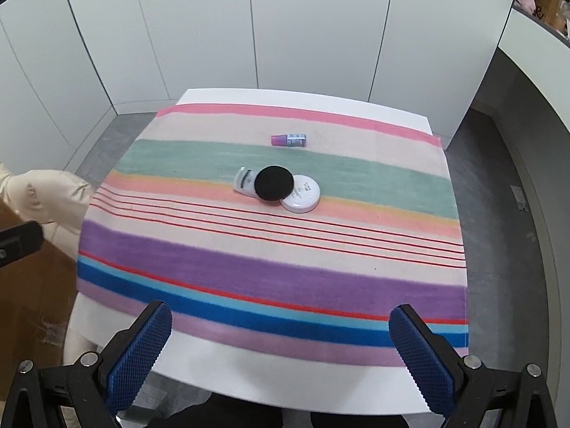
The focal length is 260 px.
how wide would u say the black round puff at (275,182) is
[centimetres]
5 centimetres
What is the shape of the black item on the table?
Round, like a disc
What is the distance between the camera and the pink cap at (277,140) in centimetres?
41 centimetres
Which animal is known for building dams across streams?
The beaver
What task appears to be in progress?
Possibly picking up or arranging small tabletop items
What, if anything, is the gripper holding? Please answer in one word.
Nothing
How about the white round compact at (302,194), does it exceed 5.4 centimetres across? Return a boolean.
false
